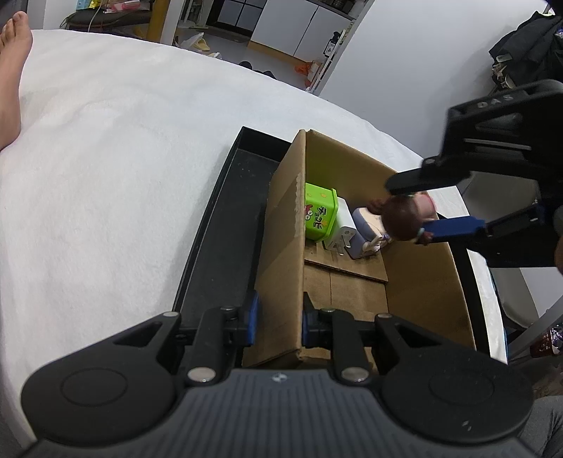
Input: For this image, determine the depth of the green box at [318, 215].
Output: The green box at [318, 215] sits about 23.6 centimeters away.
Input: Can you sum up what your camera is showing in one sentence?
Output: An open cardboard box with several small items inside sits on a black surface on a white-covered table, with black gripper parts in the foreground and a blurry dark object in front of the box at the right.
Input: what is distance of the black tray at [225, 218] to the camera
Output: Roughly 25.8 centimeters from the viewpoint.
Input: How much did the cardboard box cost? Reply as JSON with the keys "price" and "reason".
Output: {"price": null, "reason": "I can't tell what the box cost from a photo."}
Input: The point at [401, 218] is how far from the camera?
Output: Looks like 15.9 centimeters.
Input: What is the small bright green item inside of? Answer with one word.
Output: Box
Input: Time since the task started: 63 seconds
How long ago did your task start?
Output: The task started 63 seconds ago.
Input: Is it the spot at pixel [274, 64] or the open cardboard box at [415, 282] that's farther from the camera?
Output: The spot at pixel [274, 64] is more distant.
